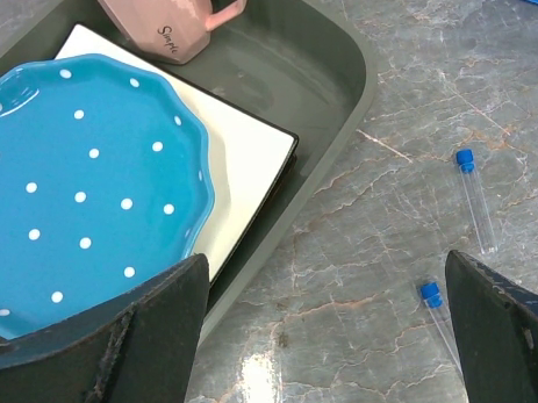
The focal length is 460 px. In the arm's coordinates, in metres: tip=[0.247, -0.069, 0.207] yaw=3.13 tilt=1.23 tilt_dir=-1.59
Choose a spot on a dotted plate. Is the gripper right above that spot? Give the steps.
Dotted plate: pixel (84, 194)
Going straight down, the gripper lands at: (328, 326)
Gap right in the image ≈ -0.168 m
Gap up in the image ≈ 0.083 m
Image right, in the arm's axes = (cos(yaw), sin(yaw)) = (cos(3.13), sin(3.13)) = (-1.000, 0.012)
Image up, in the arm's axes = (-sin(yaw), cos(yaw)) = (-0.012, -1.000)
Move = gap right × image right + gap up × image up = -0.168 × (-1.000, 0.012) + 0.083 × (-0.012, -1.000) = (0.167, -0.085) m
New position = tip + move = (0.247, -0.069) + (0.167, -0.085) = (0.414, -0.154) m
Distance to move = √(0.167² + (-0.085)²) = 0.187 m
Lined up (within 0.02 m)? 0.187 ≥ 0.02, so no
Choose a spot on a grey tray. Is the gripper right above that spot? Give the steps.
Grey tray: pixel (287, 62)
Going straight down, the gripper lands at: (328, 326)
Gap right in the image ≈ -0.036 m
Gap up in the image ≈ 0.227 m
Image right, in the arm's axes = (cos(yaw), sin(yaw)) = (cos(3.13), sin(3.13)) = (-1.000, 0.012)
Image up, in the arm's axes = (-sin(yaw), cos(yaw)) = (-0.012, -1.000)
Move = gap right × image right + gap up × image up = -0.036 × (-1.000, 0.012) + 0.227 × (-0.012, -1.000) = (0.033, -0.227) m
New position = tip + move = (0.247, -0.069) + (0.033, -0.227) = (0.280, -0.296) m
Distance to move = √(0.033² + (-0.227)²) = 0.229 m
Lined up (within 0.02 m)? 0.229 ≥ 0.02, so no
